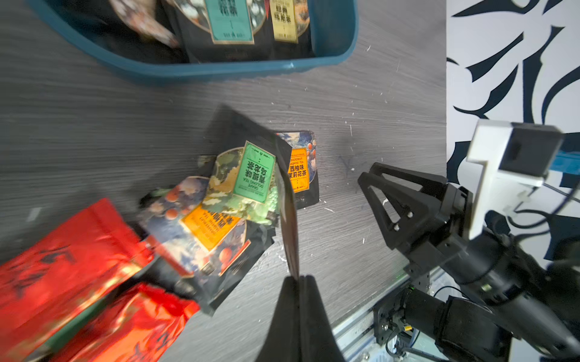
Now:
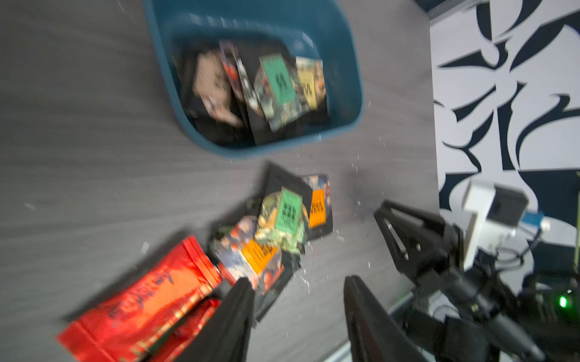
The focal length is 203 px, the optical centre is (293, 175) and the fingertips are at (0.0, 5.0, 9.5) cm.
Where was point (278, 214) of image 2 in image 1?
[239, 174]
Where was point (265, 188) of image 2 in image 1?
[224, 142]
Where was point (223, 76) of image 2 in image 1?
out of view
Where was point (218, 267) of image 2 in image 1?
[148, 241]
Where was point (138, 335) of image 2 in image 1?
[19, 333]
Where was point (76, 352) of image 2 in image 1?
out of view
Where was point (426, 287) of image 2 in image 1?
[421, 263]
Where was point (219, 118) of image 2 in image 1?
[140, 30]
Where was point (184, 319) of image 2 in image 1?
[99, 309]
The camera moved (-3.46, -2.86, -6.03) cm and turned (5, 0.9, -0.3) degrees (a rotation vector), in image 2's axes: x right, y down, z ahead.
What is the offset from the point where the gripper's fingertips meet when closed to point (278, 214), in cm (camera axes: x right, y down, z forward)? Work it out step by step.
In image 1: (239, 174)
Lens distortion: small
Without the rotation = (239, 174) rotated by (-5, -0.9, 0.3) degrees = (235, 191)
Shift in x = 235 − 278 = -43 px
Pixels from centre = 235 − 293 = -58 px
Depth = (focal length × move right − pixels from centre × move ahead) ÷ shift = (203 × (-3.46) − (-58) × (-6.03)) ÷ (-43) = (-702.38 − 349.74) ÷ (-43) = -1052.12 ÷ (-43) = 24.5 cm
Right of the camera ≈ -1.9 cm
Down from the camera ≈ 4.4 cm
Offset = (right, down, depth) − fingertips = (-1.9, 4.4, 24.5) − (0.0, 5.0, 9.5) = (-1.9, -0.6, 15.0) cm
Between the fingers? no
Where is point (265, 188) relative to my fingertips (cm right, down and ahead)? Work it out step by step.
In image 1: (224, 142)
Lens distortion: small
Without the rotation = (224, 142) rotated by (-5, -0.9, 0.3) degrees = (221, 159)
Shift in x = 221 − 265 = -44 px
Pixels from centre = 221 − 293 = -72 px
Depth = (focal length × move right − pixels from centre × move ahead) ÷ shift = (203 × (-3.46) − (-72) × (-6.03)) ÷ (-44) = (-702.38 − 434.16) ÷ (-44) = -1136.54 ÷ (-44) = 25.8 cm
Right of the camera = (x − centre x) × depth ÷ focal length = (265 − 293) × 25.8 ÷ 203 = -3.6 cm
Down from the camera = (y − centre y) × depth ÷ focal length = (188 − 175) × 25.8 ÷ 203 = 1.7 cm
Offset = (right, down, depth) − fingertips = (-3.6, 1.7, 25.8) − (0.0, 5.0, 9.5) = (-3.6, -3.3, 16.3) cm
Between the fingers? no
